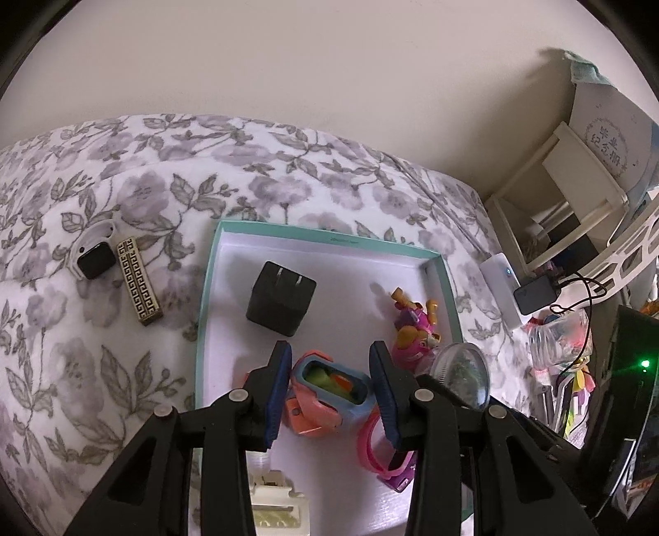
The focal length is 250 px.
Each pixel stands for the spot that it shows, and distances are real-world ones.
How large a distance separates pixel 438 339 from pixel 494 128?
435mm

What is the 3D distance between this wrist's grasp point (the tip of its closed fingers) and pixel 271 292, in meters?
0.054

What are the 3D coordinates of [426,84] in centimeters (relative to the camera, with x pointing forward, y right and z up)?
(29.0, 15.7, 31.8)

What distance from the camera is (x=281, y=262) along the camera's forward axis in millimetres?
226

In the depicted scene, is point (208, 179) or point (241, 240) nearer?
point (241, 240)

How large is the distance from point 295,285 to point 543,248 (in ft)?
2.588

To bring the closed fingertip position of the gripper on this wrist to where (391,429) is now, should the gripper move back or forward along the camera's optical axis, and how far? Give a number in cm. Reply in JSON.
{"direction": "back", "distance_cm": 5.5}

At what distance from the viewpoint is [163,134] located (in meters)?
0.252

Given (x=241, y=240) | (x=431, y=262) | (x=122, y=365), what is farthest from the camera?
(x=431, y=262)

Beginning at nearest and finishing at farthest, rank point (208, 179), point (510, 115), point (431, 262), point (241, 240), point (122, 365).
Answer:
point (122, 365) < point (241, 240) < point (208, 179) < point (431, 262) < point (510, 115)

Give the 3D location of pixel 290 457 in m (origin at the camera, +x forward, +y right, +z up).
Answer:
(0.156, -0.028, -0.130)

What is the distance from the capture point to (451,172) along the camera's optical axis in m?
0.446

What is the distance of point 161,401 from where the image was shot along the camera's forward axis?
0.144m

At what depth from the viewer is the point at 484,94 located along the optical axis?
28.8 cm

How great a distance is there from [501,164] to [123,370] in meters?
0.696

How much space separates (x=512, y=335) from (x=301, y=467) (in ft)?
1.108

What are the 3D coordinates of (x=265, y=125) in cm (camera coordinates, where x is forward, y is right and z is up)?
(31.6, -9.4, 23.4)

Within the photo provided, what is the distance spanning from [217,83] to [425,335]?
0.424 meters

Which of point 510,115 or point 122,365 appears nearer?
point 122,365

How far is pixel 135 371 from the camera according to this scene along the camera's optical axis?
0.145 metres

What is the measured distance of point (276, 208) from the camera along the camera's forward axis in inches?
9.99

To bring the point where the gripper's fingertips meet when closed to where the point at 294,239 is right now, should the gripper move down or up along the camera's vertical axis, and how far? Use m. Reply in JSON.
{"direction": "up", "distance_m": 0.074}

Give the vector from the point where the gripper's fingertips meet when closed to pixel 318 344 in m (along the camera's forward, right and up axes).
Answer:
(0.074, -0.008, -0.015)

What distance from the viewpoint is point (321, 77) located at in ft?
0.919

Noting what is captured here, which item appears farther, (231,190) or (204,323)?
(231,190)

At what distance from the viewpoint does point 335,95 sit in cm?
30.8

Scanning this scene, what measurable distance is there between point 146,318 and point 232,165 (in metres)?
0.197
